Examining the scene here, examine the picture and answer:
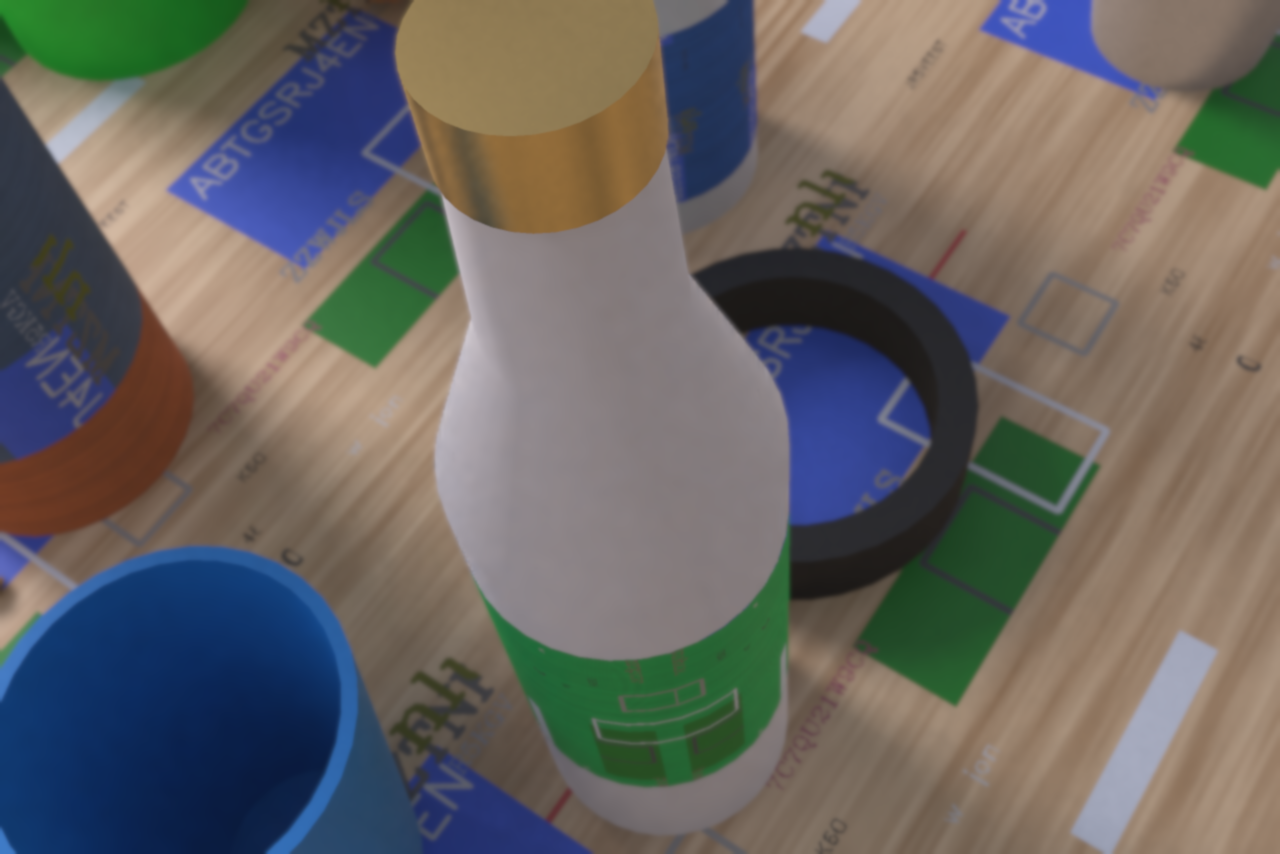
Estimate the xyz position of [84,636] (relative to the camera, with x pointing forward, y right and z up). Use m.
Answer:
(0.282, -0.108, -0.041)

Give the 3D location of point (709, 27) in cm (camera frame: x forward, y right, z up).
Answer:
(37.3, 1.8, 10.3)

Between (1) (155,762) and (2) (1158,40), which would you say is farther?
(2) (1158,40)

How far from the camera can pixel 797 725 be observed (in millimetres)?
358

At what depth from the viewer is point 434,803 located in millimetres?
355

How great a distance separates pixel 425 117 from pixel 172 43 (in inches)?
14.33

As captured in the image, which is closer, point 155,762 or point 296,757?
point 155,762

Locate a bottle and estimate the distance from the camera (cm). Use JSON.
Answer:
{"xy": [603, 414], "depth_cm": 20.3}

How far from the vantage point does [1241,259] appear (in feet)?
1.365

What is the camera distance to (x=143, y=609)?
28.7 centimetres

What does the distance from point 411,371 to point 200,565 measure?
0.149 meters

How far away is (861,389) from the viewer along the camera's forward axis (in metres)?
0.405

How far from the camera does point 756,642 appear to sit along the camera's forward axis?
0.884ft

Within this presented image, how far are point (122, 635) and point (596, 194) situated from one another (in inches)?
6.74

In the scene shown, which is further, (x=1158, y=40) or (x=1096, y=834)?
(x=1158, y=40)

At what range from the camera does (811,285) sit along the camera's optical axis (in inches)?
15.71

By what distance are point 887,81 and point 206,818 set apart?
298mm

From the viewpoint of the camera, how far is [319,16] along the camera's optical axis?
49.9 cm
